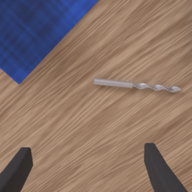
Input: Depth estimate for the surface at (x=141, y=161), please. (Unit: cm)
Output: roughly 22.9 centimeters
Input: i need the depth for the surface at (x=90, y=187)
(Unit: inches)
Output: roughly 9.4 inches
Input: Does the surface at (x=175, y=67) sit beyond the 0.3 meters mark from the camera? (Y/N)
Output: N
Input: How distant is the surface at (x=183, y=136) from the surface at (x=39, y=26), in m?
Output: roughly 0.170 meters
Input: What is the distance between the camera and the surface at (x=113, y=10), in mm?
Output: roughly 185 millimeters
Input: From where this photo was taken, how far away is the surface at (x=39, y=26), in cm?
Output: roughly 19.0 centimeters
